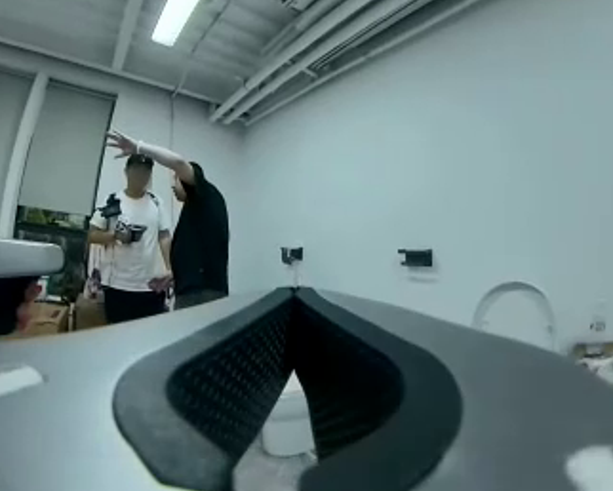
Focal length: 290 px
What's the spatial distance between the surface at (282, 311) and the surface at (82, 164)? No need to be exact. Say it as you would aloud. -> two hundred ninety-nine centimetres
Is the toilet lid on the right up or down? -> The toilet lid is up.
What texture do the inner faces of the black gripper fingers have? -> They are covered in a pattern of small dots or bumps.
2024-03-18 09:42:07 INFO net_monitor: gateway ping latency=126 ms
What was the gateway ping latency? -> The gateway ping latency was 126 ms.
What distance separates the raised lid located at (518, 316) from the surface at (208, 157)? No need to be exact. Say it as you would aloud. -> two hundred eighty-six centimetres
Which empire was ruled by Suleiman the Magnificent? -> The Ottoman Empire
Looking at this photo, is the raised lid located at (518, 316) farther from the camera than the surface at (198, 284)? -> no
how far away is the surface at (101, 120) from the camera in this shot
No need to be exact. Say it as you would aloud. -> two hundred twenty-four centimetres
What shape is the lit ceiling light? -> It is a long rectangle.
